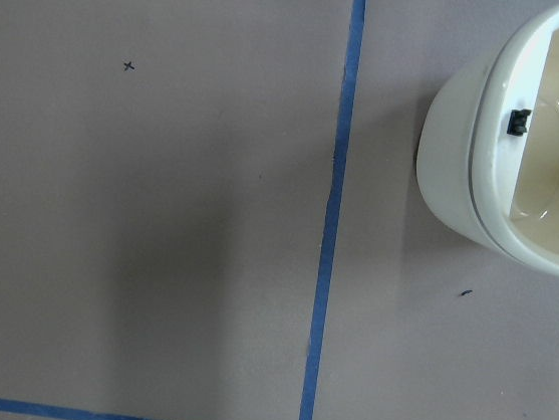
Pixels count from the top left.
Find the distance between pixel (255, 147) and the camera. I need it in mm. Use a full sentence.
In this image, the depth of pixel (255, 147) is roughly 351 mm.
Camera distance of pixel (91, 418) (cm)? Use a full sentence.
Pixel (91, 418) lies at roughly 37.3 cm from the camera.
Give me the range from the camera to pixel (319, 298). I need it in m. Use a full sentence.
Relative to the camera, pixel (319, 298) sits at a depth of 0.361 m.
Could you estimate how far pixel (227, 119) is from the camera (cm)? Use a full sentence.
Relative to the camera, pixel (227, 119) sits at a depth of 35.0 cm.
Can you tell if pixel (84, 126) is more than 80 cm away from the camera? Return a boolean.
False
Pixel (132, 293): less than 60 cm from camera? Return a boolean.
True
